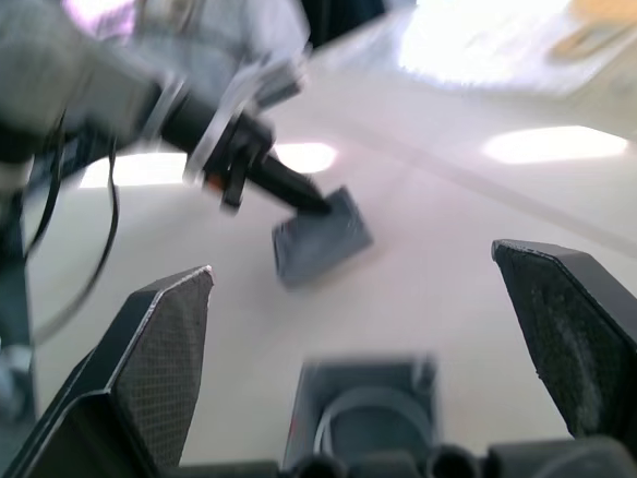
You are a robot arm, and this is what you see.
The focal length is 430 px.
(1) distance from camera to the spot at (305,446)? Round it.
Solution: 0.22 m
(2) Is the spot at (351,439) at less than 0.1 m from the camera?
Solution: nope
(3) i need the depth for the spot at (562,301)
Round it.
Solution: 0.08 m
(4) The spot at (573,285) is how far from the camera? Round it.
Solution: 0.07 m
